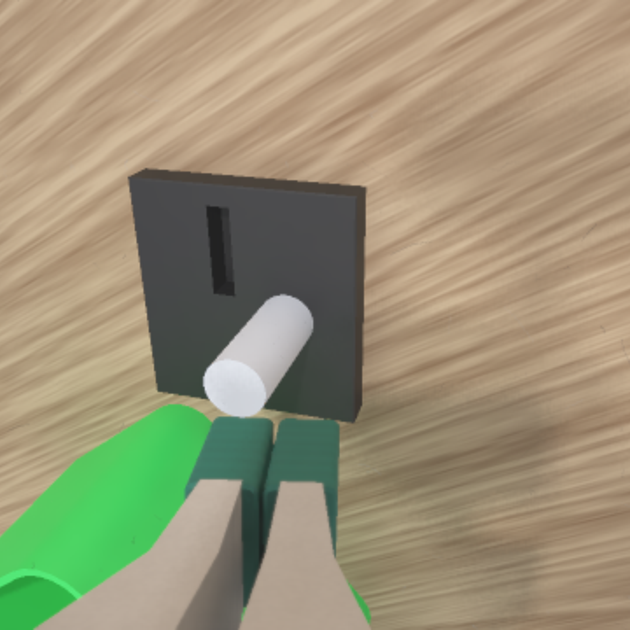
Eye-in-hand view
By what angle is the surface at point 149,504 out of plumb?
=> 0°
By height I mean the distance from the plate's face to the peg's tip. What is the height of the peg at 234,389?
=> 3.8 cm
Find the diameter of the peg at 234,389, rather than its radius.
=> 1.6 cm
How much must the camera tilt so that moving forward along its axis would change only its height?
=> 32°
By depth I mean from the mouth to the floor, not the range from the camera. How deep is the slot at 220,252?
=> 0.9 cm
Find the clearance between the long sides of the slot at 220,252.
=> 0.7 cm
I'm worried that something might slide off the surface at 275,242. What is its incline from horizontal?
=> 0°
